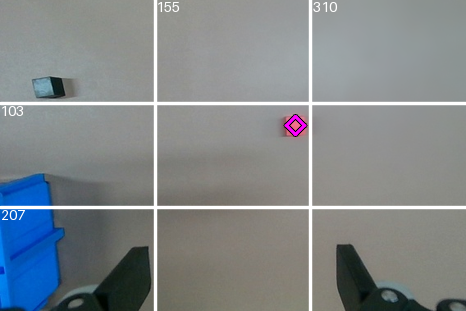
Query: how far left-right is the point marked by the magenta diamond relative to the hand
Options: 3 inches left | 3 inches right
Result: 3 inches right
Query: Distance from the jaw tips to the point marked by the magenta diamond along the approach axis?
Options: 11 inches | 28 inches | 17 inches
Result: 17 inches
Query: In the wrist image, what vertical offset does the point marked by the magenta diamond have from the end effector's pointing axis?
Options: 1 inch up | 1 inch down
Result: 1 inch up
